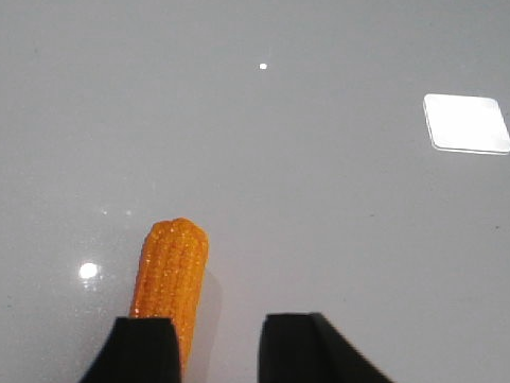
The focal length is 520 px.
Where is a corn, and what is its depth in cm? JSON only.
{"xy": [174, 254], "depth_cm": 35.1}
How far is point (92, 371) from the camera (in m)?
0.098
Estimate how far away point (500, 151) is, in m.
0.475
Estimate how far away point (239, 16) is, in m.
0.599
